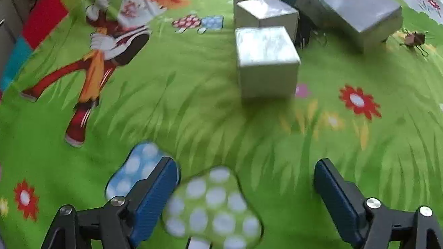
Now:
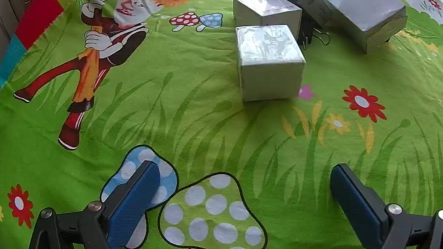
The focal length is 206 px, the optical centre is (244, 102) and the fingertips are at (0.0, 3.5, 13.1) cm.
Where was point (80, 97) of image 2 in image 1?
[86, 96]
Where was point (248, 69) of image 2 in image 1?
[246, 70]
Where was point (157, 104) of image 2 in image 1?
[160, 102]
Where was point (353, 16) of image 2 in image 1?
[350, 18]
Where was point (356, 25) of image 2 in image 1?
[353, 27]
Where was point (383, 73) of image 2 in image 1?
[379, 72]
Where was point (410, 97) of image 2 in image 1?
[406, 96]
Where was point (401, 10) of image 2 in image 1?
[397, 10]
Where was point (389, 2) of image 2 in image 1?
[385, 3]
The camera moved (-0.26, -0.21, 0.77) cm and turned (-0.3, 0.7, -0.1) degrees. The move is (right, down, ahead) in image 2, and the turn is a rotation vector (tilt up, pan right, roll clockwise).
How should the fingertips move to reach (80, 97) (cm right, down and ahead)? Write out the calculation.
In image 1: (86, 96)
Lens distortion: too large to triangulate
Estimated depth ≈ 14.5 cm
Right of the camera ≈ -15.1 cm
Down from the camera ≈ -0.4 cm
From the fingertips = (right, down, depth) - fingertips = (-15.1, -0.4, 14.5) - (0.0, 3.5, 13.1) = (-15.1, -3.9, 1.4) cm
Between the fingers? no
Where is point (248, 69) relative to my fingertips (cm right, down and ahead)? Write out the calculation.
In image 1: (246, 70)
Lens distortion: small
Corrected for the turn = (246, 70) rotated by (0.3, -0.7, 0.1) degrees = (244, 69)
Shift in x = 244 - 248 = -4 px, too small to triangulate
Estimated depth ≈ 12.3 cm
Right of the camera = (x - centre x) · depth / focal length = (248 - 244) · 12.3 / 206 = 0.2 cm
Down from the camera = (y - centre y) · depth / focal length = (69 - 102) · 12.3 / 206 = -2.0 cm
From the fingertips = (right, down, depth) - fingertips = (0.2, -2.0, 12.3) - (0.0, 3.5, 13.1) = (0.2, -5.5, -0.8) cm
Between the fingers? no
